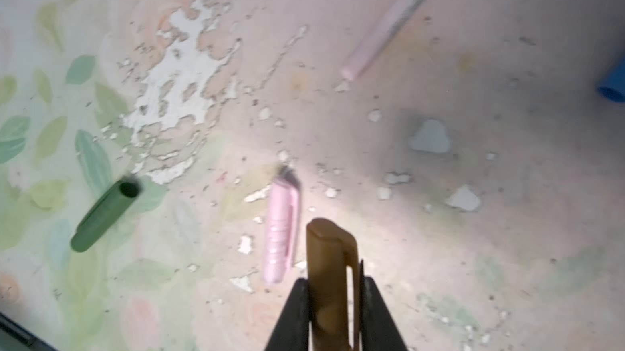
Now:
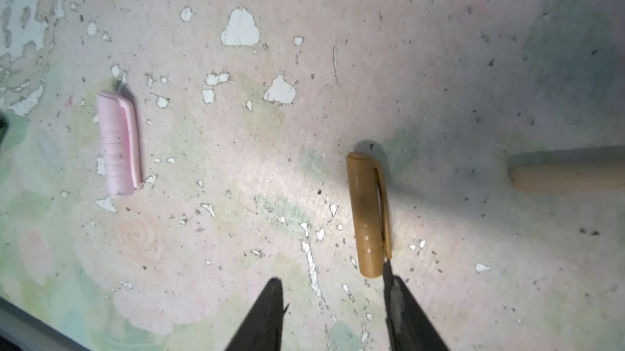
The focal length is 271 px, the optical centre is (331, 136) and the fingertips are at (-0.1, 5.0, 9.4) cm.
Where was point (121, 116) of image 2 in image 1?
[289, 204]
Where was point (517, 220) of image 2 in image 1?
out of view
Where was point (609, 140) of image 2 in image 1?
out of view
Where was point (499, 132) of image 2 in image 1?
out of view
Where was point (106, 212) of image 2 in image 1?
[240, 291]
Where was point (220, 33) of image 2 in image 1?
[409, 137]
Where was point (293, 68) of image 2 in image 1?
[481, 180]
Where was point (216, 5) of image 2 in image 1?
[409, 112]
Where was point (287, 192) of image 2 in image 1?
[455, 294]
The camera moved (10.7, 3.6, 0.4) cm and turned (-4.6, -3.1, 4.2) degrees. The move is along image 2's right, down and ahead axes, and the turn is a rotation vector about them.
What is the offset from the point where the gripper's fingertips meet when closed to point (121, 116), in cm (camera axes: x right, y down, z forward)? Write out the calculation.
In image 1: (289, 204)
Lens distortion: small
Without the rotation = (289, 204) rotated by (4.6, 3.1, -4.2) degrees = (309, 183)
Disparity in x = 309 − 121 = 188 px
Pixels from centre = 309 − 331 = -22 px
Depth = (focal length × move right − pixels from centre × move ahead) / disparity = (271 × 10.7 − (-22) × 0.4) / 188 = (2899.7 − (-8.8)) / 188 = 2908.5 / 188 = 15.5 cm
Right of the camera = (x − centre x) × depth / focal length = (121 − 331) × 15.5 / 271 = -12.0 cm
Down from the camera = (y − centre y) × depth / focal length = (116 − 136) × 15.5 / 271 = -1.1 cm
Offset = (right, down, depth) − fingertips = (-12.0, -1.1, 15.5) − (-0.1, 5.0, 9.4) = (-11.9, -6.1, 6.1) cm
Would closing now pinch that exact spot? no
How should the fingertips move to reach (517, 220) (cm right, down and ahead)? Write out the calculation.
In image 1: out of view, so can't triangulate
Depth by eye ≈ 12.5 cm
Right of the camera ≈ 8.6 cm
Down from the camera ≈ 3.6 cm
Offset = (right, down, depth) − fingertips = (8.6, 3.6, 12.5) − (-0.1, 5.0, 9.4) = (8.7, -1.4, 3.1) cm
Would closing now pinch that exact spot? no
